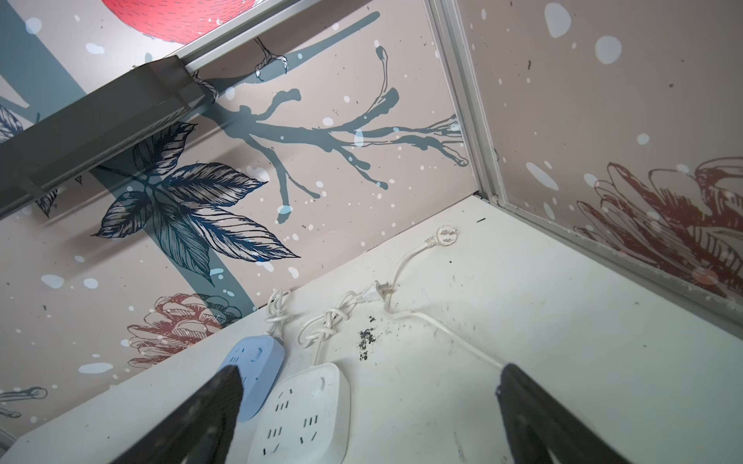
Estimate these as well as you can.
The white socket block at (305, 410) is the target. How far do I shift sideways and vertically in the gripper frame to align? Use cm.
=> Left: 6.4 cm, down: 19.1 cm.
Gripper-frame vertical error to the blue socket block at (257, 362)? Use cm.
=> Down: 22.6 cm.
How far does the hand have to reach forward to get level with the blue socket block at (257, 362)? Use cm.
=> 18.1 cm.
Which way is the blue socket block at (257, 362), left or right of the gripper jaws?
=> Left.
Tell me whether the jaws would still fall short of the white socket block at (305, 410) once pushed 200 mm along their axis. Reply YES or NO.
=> NO.
